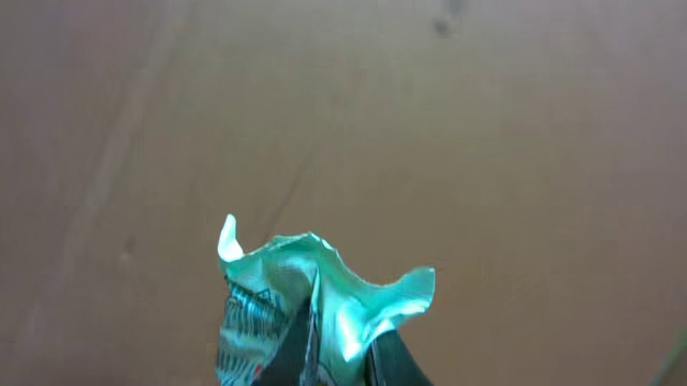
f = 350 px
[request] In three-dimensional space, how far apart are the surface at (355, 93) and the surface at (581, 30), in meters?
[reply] 0.238 meters
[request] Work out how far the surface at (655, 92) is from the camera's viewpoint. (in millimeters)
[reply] 376 millimeters
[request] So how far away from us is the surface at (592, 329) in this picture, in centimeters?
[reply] 44.4 centimeters
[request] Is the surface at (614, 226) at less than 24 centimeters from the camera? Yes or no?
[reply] no
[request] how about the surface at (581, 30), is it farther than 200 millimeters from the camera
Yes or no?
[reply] yes
